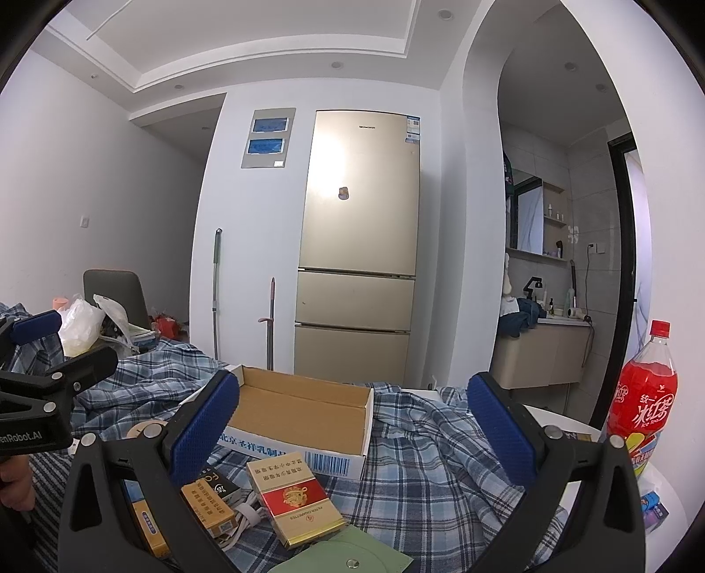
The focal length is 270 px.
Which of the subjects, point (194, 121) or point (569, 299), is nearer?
point (569, 299)

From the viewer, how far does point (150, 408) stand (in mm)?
293

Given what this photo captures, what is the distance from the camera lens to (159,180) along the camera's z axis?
2482 millimetres

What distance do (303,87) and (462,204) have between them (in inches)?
59.49

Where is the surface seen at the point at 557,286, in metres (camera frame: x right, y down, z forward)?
(1.597, -0.060, 1.658)

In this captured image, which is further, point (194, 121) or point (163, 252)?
point (163, 252)

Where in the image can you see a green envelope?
(348, 553)

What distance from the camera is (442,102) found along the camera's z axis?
1557mm

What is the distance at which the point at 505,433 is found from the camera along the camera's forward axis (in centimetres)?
7.2

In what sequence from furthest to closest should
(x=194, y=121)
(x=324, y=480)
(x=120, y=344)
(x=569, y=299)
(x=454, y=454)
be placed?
1. (x=194, y=121)
2. (x=569, y=299)
3. (x=120, y=344)
4. (x=454, y=454)
5. (x=324, y=480)

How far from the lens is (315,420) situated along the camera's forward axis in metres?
0.38

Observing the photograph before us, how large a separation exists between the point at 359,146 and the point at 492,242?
0.82m

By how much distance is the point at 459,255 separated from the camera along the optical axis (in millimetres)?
1336

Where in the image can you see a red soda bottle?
[641, 397]

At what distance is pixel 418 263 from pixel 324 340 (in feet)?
2.80

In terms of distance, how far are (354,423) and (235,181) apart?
1.83 metres

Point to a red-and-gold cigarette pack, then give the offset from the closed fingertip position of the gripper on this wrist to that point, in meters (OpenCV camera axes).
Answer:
(294,500), offset (-0.050, 0.140, 0.049)

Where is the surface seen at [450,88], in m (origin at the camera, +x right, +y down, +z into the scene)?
(0.673, -1.393, 1.353)

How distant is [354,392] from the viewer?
435 millimetres

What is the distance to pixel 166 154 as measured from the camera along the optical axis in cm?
249.3
